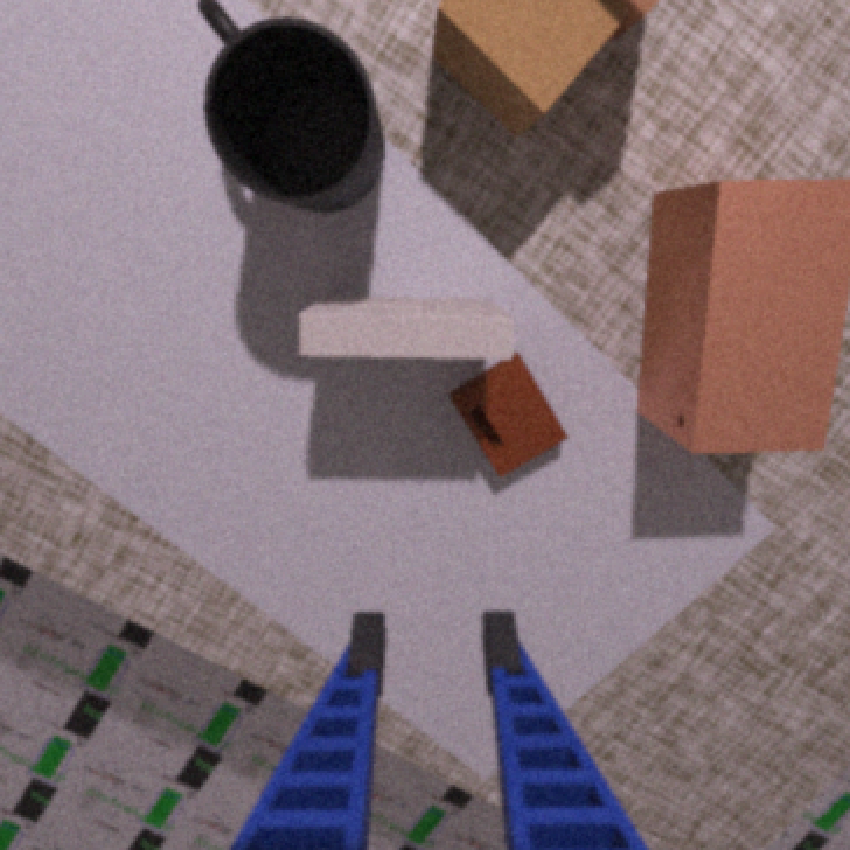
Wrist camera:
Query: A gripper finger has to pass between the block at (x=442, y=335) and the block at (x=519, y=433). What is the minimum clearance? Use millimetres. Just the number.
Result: 22
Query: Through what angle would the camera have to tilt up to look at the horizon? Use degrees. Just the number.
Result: 73
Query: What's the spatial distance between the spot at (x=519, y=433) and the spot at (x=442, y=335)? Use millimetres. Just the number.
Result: 127
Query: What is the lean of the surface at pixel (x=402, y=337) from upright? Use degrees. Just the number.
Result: 90
